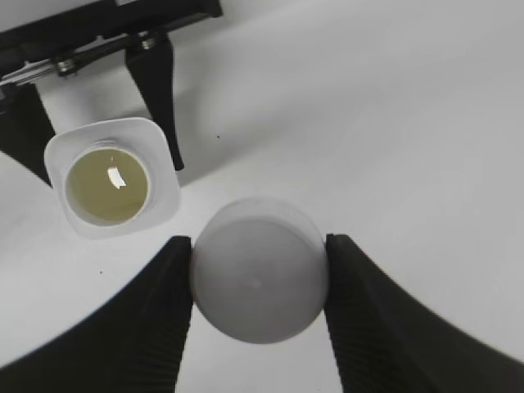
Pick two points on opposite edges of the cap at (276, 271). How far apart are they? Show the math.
Physical size ≈ 3.5 cm
Edges: (191, 271), (327, 271)
Size in the image = 327 − 191 = 136 px
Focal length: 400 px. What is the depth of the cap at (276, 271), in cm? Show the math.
Distance from the camera = focal length × physical size ÷ size in the image = 400 × 3.5 ÷ 136 = 10.3 cm
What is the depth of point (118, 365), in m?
0.06
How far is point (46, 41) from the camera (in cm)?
15.3
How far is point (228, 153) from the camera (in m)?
0.30
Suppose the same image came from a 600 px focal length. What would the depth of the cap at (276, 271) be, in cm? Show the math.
Distance from the camera = focal length × physical size ÷ size in the image = 600 × 3.5 ÷ 136 = 15.4 cm
